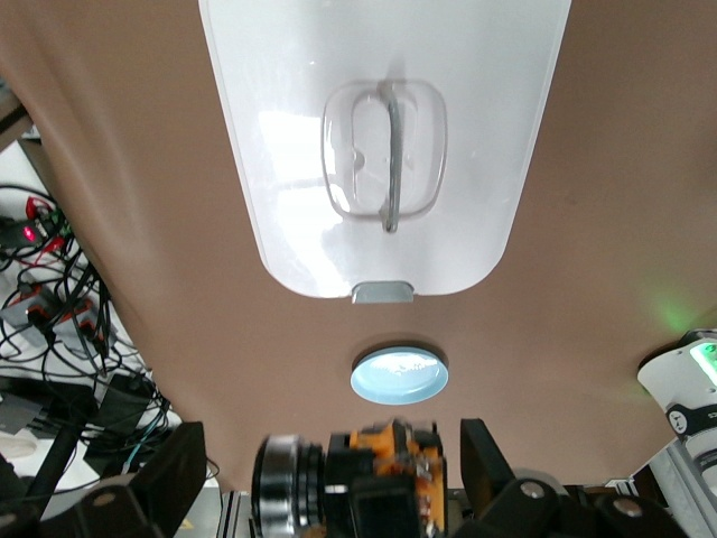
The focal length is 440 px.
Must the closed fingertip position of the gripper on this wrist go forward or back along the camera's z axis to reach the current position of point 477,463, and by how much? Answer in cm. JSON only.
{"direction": "back", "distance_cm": 3.9}

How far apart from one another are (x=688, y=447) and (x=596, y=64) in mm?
664

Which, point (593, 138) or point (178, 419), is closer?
point (593, 138)

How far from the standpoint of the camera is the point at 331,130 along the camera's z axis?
331 mm

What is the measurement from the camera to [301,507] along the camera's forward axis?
0.184 metres

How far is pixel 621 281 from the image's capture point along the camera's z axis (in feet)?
2.228

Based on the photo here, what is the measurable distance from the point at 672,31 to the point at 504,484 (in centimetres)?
50.9

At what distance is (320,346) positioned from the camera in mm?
789

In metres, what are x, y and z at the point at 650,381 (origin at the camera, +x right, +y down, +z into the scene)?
(0.555, 0.213, 0.824)

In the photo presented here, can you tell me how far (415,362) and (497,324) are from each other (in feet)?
0.542

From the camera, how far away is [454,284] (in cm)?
44.5

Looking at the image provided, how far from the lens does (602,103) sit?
18.78 inches

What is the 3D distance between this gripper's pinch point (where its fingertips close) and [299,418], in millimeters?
874

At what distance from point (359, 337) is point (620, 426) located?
729 mm

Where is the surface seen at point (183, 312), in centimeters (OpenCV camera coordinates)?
(-29.3, 6.8, 71.4)

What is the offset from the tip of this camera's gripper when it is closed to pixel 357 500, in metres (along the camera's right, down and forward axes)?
(0.010, 0.031, 0.006)

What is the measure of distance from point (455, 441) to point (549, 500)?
1.065 meters

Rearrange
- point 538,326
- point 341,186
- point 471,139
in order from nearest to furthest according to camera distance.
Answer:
point 471,139
point 341,186
point 538,326

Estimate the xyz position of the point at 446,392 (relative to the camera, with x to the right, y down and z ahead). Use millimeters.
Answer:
(179, 256, 909)

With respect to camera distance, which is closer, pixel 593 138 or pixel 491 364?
pixel 593 138

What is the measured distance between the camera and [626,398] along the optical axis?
94.3 centimetres

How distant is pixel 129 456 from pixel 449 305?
85.0cm

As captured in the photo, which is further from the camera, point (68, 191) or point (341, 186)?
point (68, 191)

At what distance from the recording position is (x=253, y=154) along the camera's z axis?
342mm

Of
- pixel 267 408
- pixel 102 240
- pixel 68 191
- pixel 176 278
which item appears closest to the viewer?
pixel 68 191

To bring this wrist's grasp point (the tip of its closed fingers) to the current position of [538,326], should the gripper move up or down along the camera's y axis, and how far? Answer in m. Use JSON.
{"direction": "down", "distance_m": 0.038}

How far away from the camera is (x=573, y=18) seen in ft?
1.368
